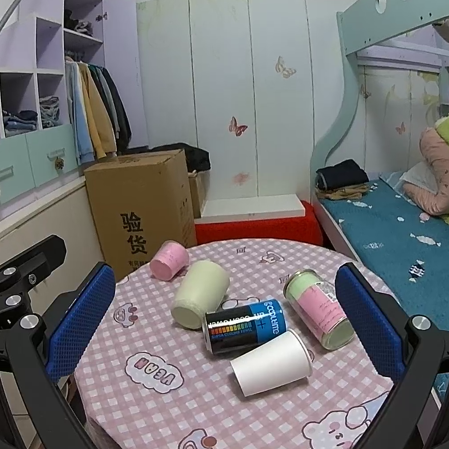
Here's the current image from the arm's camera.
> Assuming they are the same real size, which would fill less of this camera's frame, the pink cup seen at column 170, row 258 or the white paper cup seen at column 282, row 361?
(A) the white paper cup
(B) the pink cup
B
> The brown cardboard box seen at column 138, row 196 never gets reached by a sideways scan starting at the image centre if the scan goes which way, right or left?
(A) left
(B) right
B
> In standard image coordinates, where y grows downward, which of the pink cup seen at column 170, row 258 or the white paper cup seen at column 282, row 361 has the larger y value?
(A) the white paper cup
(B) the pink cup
A
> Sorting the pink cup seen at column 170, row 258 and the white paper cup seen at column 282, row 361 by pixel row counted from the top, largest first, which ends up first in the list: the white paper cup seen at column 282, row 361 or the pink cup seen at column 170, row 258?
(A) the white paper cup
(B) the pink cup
A
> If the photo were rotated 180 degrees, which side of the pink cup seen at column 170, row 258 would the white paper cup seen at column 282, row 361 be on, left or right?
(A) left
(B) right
A
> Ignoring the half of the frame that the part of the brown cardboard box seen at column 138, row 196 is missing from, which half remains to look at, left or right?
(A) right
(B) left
B
